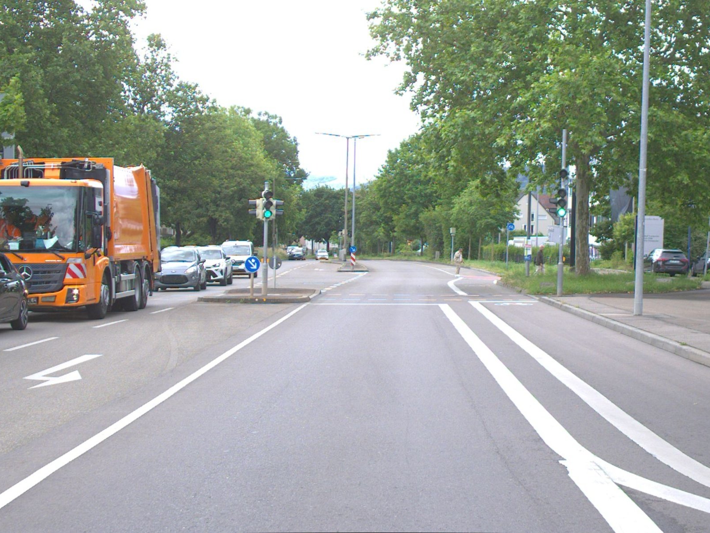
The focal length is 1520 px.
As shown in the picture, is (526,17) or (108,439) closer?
(108,439)

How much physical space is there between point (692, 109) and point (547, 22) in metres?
5.81

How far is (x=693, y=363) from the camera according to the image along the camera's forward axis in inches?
750

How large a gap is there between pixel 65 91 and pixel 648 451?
5963 centimetres

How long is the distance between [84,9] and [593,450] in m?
60.6

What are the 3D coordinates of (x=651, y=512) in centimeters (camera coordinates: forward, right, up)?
(849, 166, -136)

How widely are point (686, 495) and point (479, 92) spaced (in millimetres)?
44348

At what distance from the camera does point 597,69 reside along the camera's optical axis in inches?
1839

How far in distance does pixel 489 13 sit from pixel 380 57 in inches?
157

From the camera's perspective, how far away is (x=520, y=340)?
2366 cm

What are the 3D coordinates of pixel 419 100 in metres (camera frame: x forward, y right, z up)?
(51.67, 2.19, 5.61)

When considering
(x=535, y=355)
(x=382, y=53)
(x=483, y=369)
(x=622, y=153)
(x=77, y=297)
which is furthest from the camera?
(x=382, y=53)

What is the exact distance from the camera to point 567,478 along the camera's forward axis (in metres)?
9.75

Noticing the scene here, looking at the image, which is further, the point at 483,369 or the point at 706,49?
the point at 706,49

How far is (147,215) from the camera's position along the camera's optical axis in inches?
1376

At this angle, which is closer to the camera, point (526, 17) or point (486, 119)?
point (486, 119)

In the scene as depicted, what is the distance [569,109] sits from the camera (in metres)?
45.2

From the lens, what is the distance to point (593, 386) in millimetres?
16014

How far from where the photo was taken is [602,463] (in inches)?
411

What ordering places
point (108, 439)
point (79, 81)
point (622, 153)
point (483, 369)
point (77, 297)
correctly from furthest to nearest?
point (79, 81) > point (622, 153) > point (77, 297) > point (483, 369) > point (108, 439)

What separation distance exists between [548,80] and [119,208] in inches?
727

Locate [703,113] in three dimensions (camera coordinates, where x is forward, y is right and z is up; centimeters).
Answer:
(5115, 1175, 510)

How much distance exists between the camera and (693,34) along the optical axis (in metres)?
47.1
